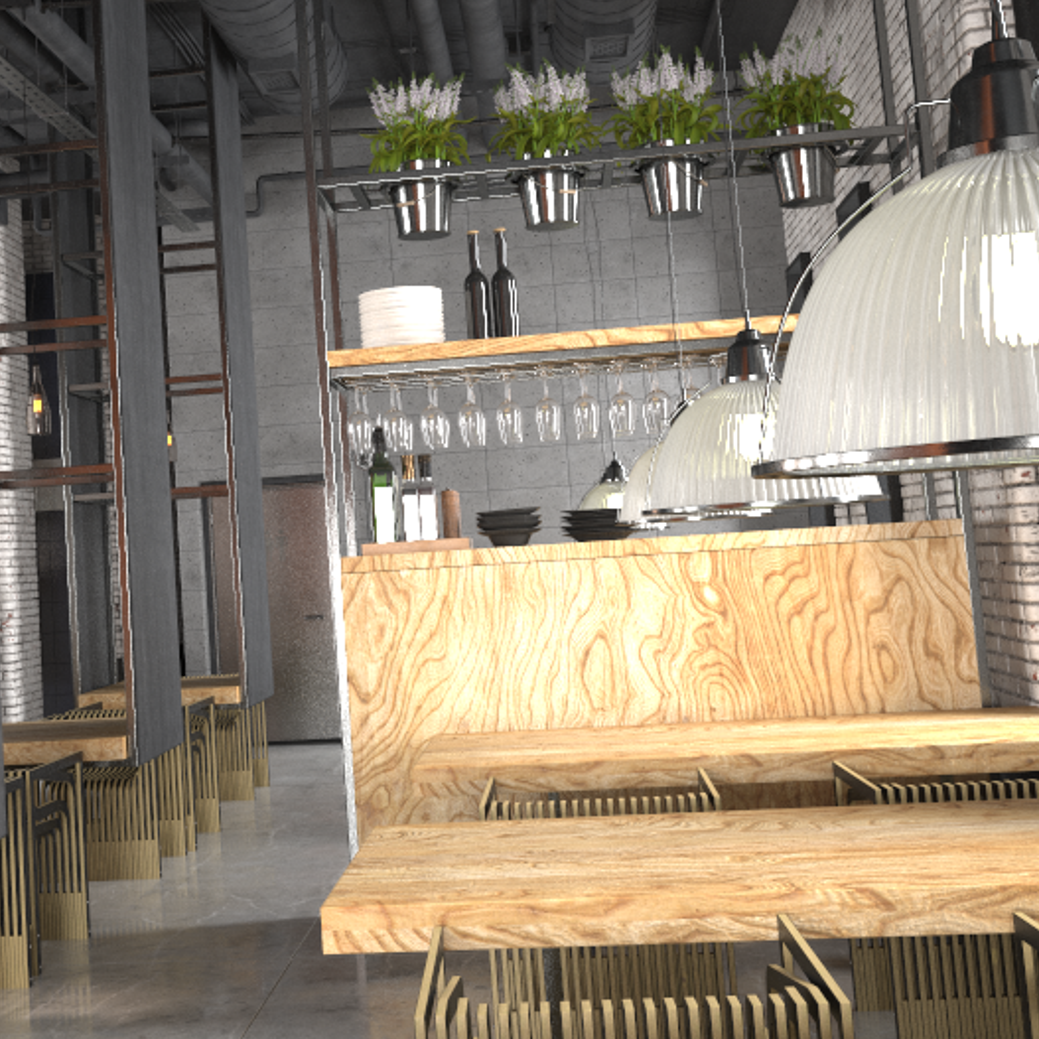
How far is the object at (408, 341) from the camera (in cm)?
697.2
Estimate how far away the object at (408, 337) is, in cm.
697.2
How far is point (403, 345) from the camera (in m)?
6.95
